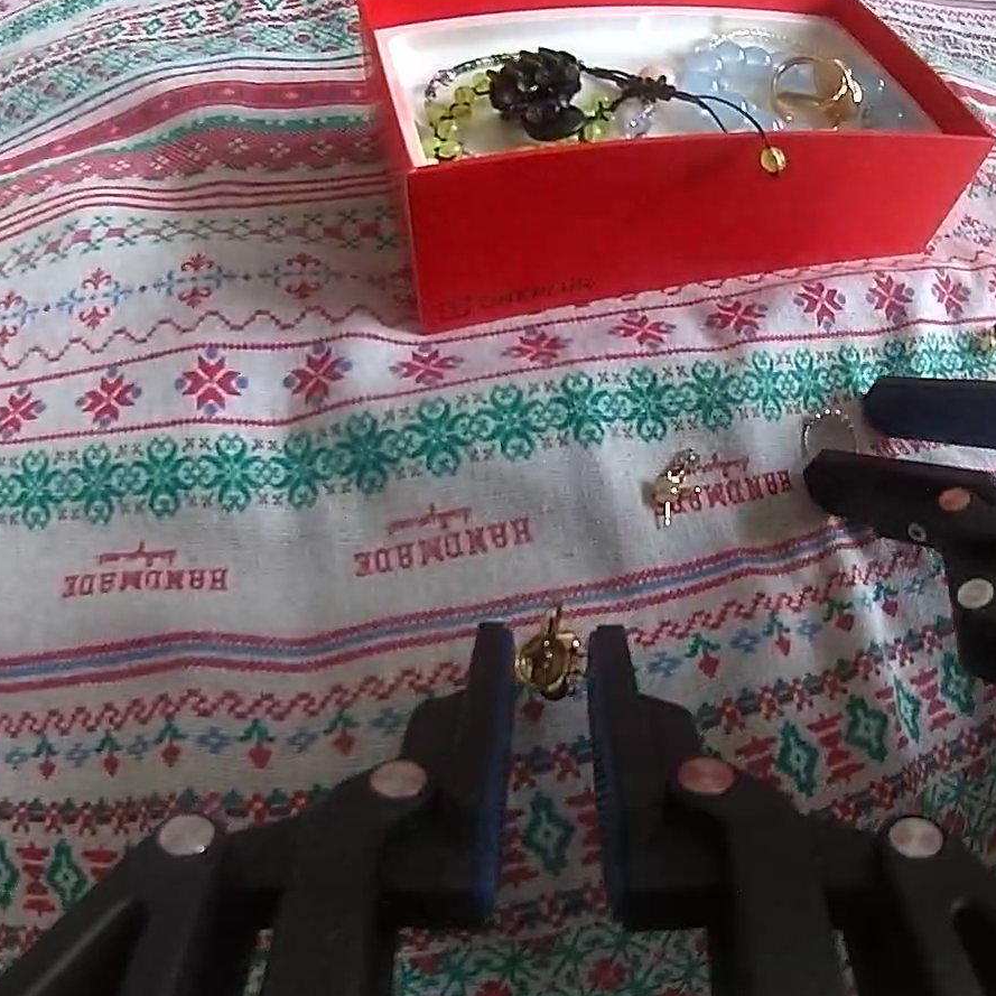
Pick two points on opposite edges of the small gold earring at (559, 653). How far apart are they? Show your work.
True span: about 1.4 cm
Opposite edges: (529, 690), (577, 633)
Span in pixels = sqrt((577 - 529)^2 + (690 - 633)^2) = 75 px
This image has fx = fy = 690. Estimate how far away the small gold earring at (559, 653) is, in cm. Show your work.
Depth = focal length * true span / span in pixels = 690 * 1.4 / 75 = 12.9 cm
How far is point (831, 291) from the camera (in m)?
0.189
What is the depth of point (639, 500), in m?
0.160
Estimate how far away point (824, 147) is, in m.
0.152
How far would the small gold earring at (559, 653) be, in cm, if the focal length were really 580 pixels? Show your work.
Depth = focal length * true span / span in pixels = 580 * 1.4 / 75 = 10.8 cm
